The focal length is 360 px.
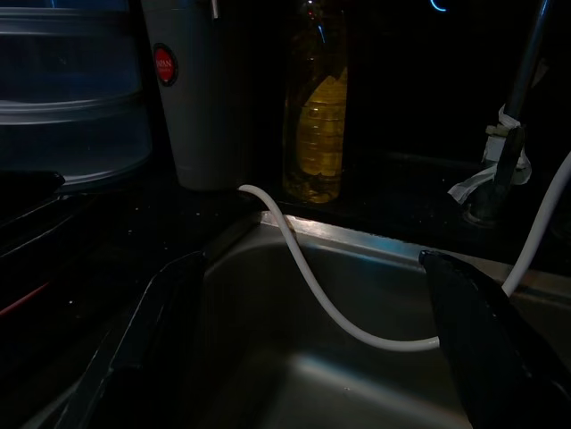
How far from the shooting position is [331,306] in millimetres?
404

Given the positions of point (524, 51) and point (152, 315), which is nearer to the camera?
point (152, 315)

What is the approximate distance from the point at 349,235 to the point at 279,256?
8.6 cm

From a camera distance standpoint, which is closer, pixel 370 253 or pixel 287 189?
pixel 370 253

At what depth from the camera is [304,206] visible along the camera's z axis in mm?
457

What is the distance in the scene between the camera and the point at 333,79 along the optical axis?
1.332 feet

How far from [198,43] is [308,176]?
20.0cm

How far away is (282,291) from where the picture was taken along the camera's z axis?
1.445ft

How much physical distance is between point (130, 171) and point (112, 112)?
0.087 meters

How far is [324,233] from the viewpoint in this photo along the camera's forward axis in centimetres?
43.4

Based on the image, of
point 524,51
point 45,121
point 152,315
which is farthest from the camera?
point 45,121

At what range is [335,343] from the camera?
45.7 cm

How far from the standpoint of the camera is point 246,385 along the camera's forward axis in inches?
17.80

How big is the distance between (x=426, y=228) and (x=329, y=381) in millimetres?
236

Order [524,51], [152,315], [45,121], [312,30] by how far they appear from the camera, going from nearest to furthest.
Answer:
[152,315] → [524,51] → [312,30] → [45,121]

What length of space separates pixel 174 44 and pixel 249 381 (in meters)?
0.414

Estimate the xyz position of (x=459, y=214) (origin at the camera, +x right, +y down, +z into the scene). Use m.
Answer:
(0.202, 0.010, 0.417)

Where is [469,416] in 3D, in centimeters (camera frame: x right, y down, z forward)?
(4.1, 4.6, 7.9)

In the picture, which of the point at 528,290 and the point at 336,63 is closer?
the point at 528,290

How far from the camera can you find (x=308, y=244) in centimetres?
43.2

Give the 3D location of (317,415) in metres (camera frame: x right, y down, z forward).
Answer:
(0.039, 0.256, 0.438)

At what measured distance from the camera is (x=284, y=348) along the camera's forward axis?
48.2 centimetres

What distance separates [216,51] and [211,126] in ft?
0.281
